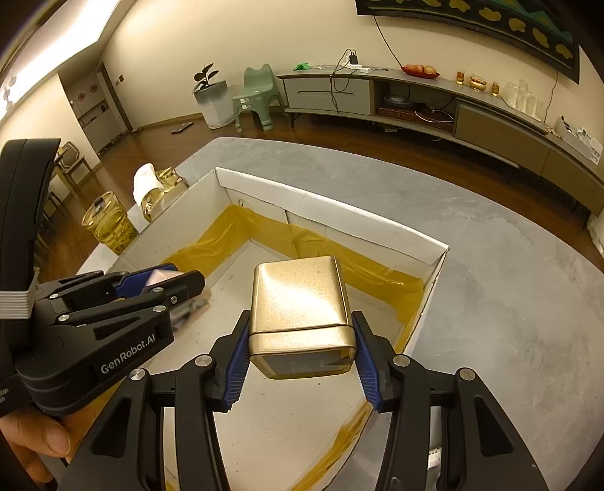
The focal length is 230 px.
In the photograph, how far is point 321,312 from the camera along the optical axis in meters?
0.098

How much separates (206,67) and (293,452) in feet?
7.905

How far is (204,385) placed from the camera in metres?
0.064

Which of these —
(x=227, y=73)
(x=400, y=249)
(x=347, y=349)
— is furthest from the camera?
(x=227, y=73)

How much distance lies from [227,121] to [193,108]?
37.20 inches

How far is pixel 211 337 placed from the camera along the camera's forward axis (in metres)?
0.238

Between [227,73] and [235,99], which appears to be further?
[227,73]

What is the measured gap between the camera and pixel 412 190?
32.5cm

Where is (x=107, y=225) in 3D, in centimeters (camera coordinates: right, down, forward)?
(-34.2, -5.4, 30.1)

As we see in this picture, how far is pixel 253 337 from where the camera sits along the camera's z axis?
0.094 m

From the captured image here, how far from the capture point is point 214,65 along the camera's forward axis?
1.580m

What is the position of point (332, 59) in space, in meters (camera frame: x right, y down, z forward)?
(0.212, -1.374, 1.183)

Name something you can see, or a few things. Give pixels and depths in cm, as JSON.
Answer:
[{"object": "gold tin", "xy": [300, 302], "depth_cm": 10.3}]

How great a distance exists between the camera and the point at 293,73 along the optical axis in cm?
117.6

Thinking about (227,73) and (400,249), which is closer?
(400,249)

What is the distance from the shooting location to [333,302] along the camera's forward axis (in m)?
0.101

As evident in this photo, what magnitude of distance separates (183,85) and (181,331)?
3.106m

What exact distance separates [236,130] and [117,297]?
6.741ft
